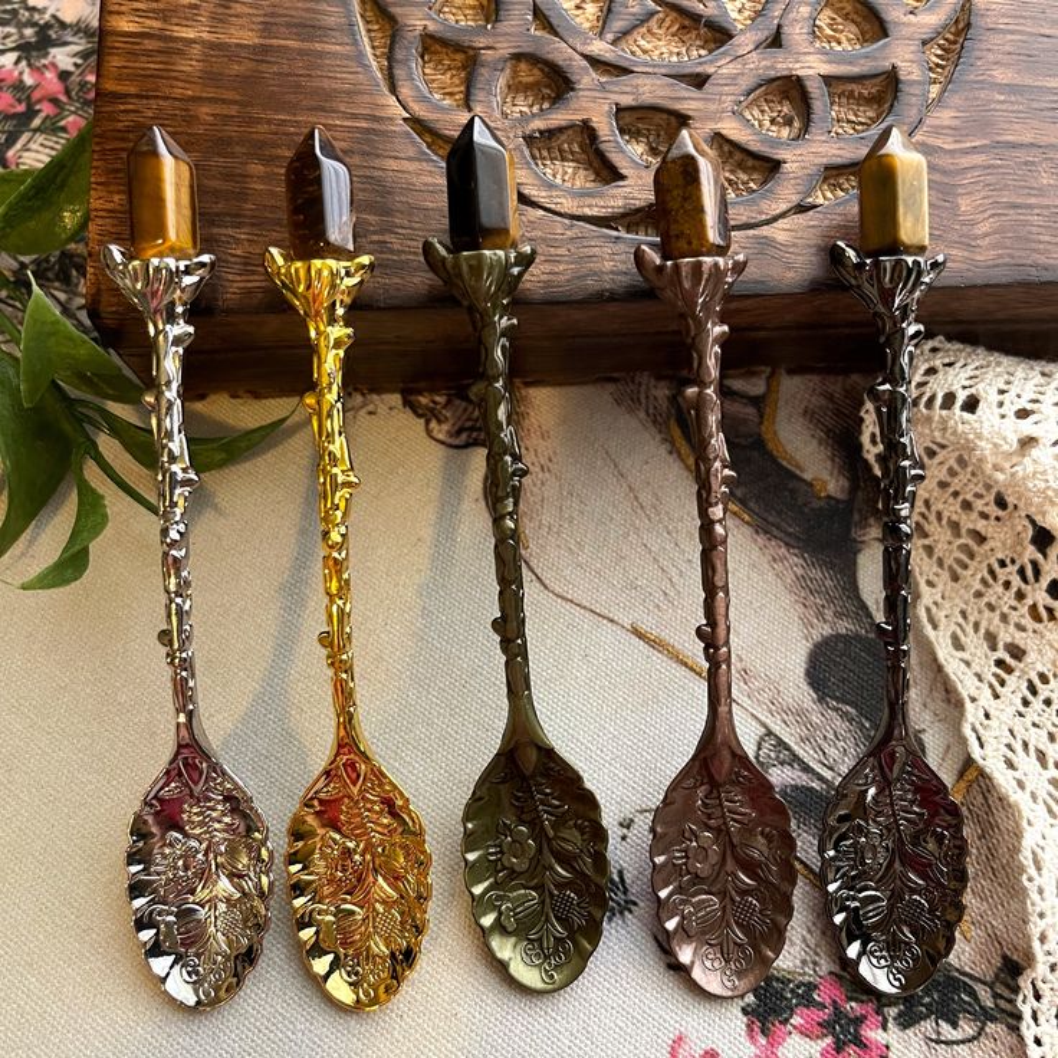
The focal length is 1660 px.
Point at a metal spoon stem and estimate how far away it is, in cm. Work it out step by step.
Location: (503, 456)
Edge pixels: (482, 253), (525, 741)
Apparent size = √((525 − 482)² + (741 − 253)²) = 490 px
Real size ≈ 6.9 cm
Distance = focal length × real size ÷ apparent size = 1660 × 6.9 ÷ 490 = 23.4 cm
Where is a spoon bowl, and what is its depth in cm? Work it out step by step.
Location: (358, 880)
Edge pixels: (350, 739), (367, 1009)
Apparent size = √((367 − 350)² + (1009 − 739)²) = 271 px
Real size ≈ 3.9 cm
Distance = focal length × real size ÷ apparent size = 1660 × 3.9 ÷ 271 = 23.9 cm
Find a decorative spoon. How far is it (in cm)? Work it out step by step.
Location: (196, 788)
Edge pixels: (153, 127), (203, 1004)
Apparent size = √((203 − 153)² + (1004 − 127)²) = 878 px
Real size ≈ 12.6 cm
Distance = focal length × real size ÷ apparent size = 1660 × 12.6 ÷ 878 = 23.8 cm
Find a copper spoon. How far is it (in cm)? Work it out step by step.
Location: (722, 784)
Edge pixels: (686, 130), (729, 992)
Apparent size = √((729 − 686)² + (992 − 130)²) = 863 px
Real size ≈ 12.5 cm
Distance = focal length × real size ÷ apparent size = 1660 × 12.5 ÷ 863 = 24.0 cm
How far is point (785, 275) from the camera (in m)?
0.25
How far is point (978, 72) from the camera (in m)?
0.25
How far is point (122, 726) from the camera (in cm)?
25.6
